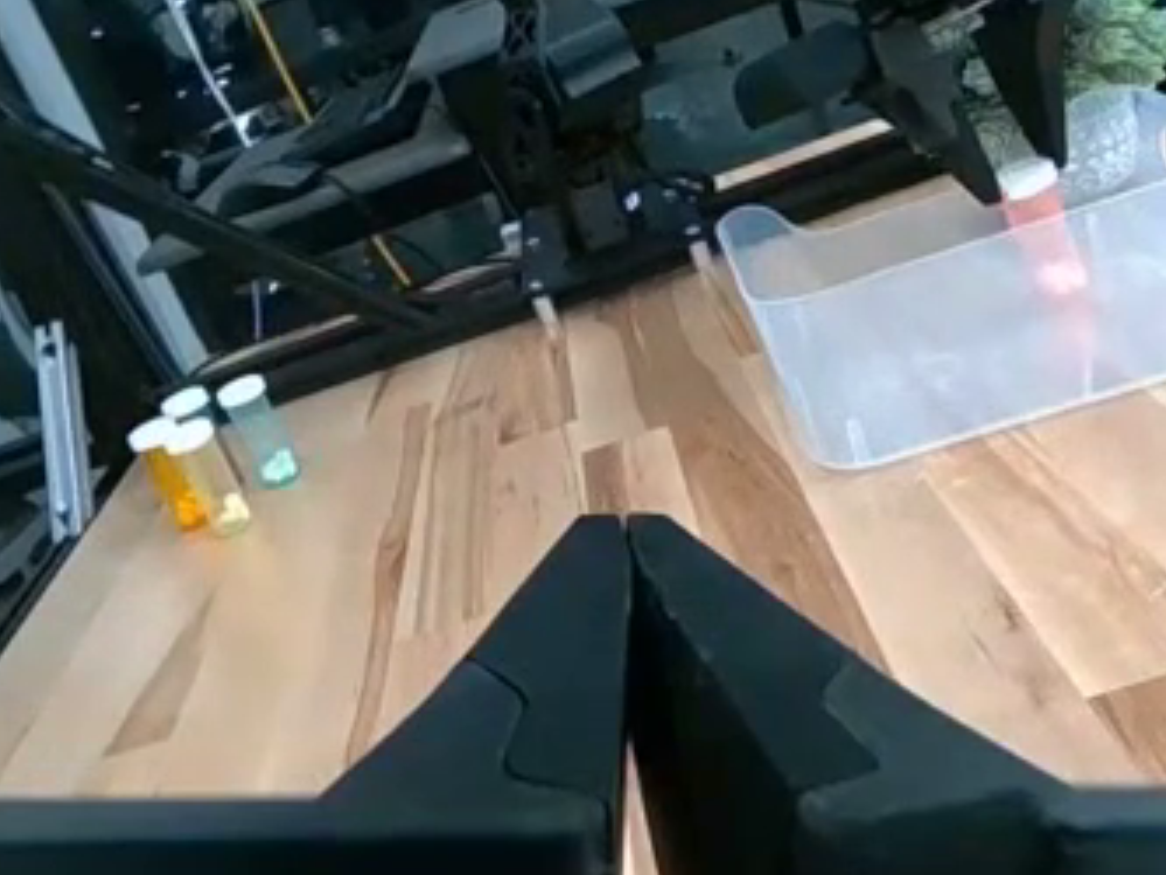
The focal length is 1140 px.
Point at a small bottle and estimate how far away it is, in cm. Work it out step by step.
Pixel: (243, 400)
Endpoints: (235, 380), (283, 485)
Apparent span = √((283 − 235)² + (485 − 380)²) = 115 px
Actual span ≈ 6.5 cm
Distance = focal length × actual span / apparent span = 1140 × 6.5 / 115 = 64.4 cm
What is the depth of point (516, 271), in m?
0.789
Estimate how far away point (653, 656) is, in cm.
8.5
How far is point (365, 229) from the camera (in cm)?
110.9
